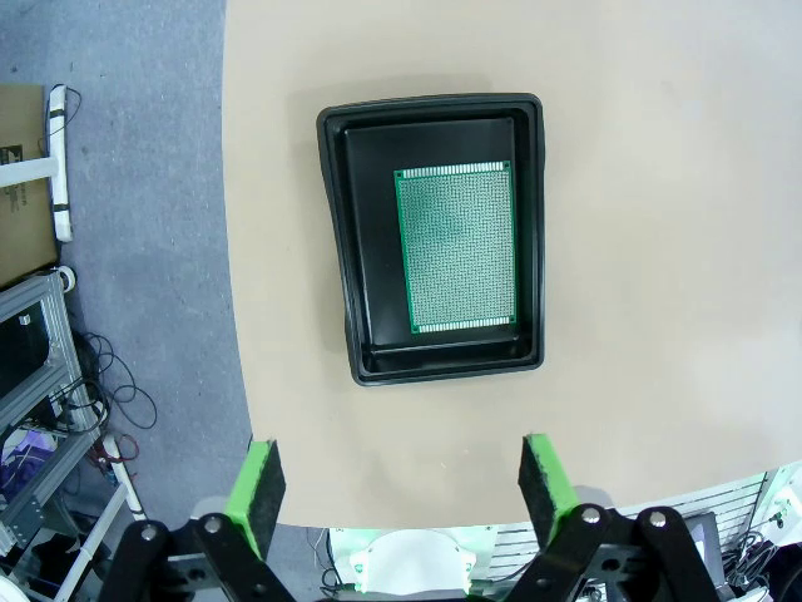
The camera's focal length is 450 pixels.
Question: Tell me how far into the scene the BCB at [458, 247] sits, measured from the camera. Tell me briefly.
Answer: In this image, the depth of the BCB at [458, 247] is roughly 31 cm.

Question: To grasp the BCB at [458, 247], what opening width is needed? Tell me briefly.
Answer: For the BCB at [458, 247], the width is 8 cm.

